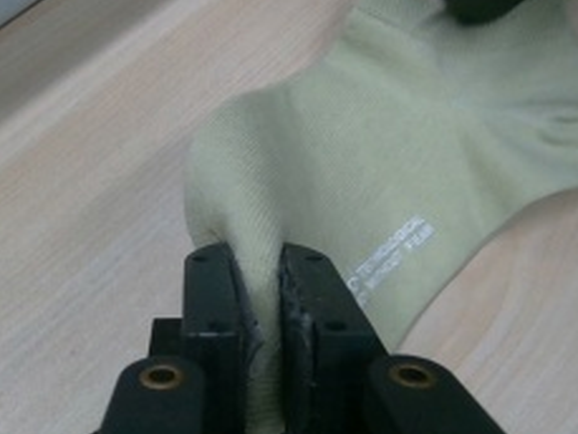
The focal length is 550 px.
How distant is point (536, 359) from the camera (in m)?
0.165

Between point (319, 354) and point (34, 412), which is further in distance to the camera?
point (34, 412)

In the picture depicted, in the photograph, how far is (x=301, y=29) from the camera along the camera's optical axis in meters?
0.202

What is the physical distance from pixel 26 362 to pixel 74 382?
0.050ft

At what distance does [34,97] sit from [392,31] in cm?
12.1

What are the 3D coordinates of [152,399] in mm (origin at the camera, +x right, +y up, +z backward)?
(-16, -22, -63)

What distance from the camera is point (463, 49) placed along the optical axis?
19.4 cm

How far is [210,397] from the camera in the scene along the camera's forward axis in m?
0.076

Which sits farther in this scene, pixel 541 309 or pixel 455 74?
pixel 455 74

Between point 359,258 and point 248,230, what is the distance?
0.059 meters

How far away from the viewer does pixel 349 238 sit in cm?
16.8

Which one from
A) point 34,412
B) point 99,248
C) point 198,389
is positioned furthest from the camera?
point 99,248

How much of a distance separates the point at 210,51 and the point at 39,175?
7.3 centimetres

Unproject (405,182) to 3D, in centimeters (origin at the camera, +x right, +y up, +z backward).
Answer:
(3.5, 1.0, -17.9)

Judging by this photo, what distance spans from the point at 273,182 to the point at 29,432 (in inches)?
3.74

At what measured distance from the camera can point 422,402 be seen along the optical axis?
0.216 feet

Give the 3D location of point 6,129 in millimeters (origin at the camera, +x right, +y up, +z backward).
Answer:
(-93, 29, -171)

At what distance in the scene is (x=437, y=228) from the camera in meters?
0.174

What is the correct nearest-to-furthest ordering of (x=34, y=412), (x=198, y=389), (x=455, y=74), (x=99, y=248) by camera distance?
(x=198, y=389) < (x=34, y=412) < (x=99, y=248) < (x=455, y=74)

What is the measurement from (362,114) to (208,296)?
115 mm

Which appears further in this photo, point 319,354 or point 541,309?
point 541,309

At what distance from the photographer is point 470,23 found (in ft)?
0.636

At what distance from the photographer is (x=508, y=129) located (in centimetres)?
18.9
